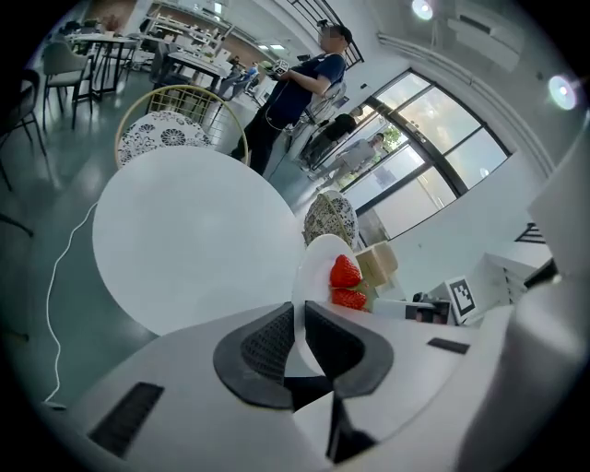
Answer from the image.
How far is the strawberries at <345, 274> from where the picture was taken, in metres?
~0.139 m

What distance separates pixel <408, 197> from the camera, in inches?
~99.2 in

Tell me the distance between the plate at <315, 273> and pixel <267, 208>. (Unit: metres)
~0.298 m

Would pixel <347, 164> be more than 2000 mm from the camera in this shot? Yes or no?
yes

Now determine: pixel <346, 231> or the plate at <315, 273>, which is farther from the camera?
pixel <346, 231>

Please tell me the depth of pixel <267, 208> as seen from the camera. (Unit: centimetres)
~38.9 cm

